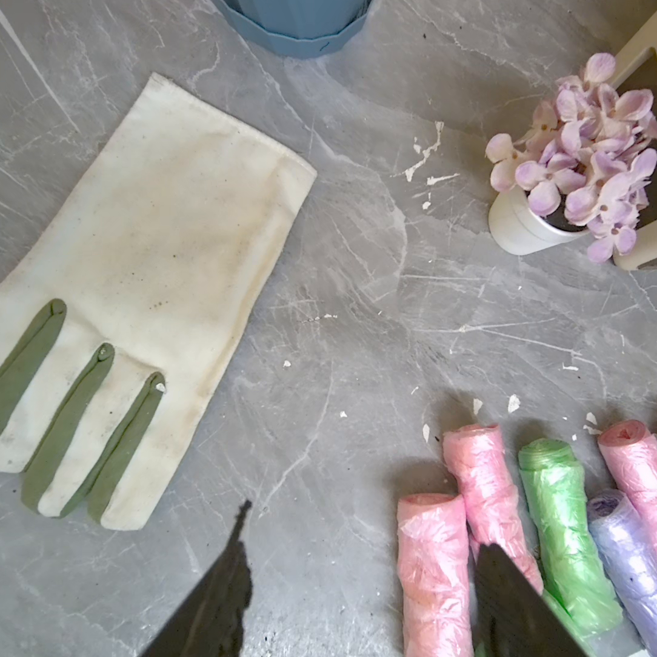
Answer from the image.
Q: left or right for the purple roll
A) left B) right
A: B
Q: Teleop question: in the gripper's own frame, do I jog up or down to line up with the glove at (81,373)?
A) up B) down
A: B
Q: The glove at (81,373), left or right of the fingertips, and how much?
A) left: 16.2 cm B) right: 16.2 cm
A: A
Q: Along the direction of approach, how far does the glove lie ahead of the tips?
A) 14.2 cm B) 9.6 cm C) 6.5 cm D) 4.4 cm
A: A
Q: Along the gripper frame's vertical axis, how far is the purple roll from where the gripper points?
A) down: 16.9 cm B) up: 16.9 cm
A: A
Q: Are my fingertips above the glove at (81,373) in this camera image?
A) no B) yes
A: A
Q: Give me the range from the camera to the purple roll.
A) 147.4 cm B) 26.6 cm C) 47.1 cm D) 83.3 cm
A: B
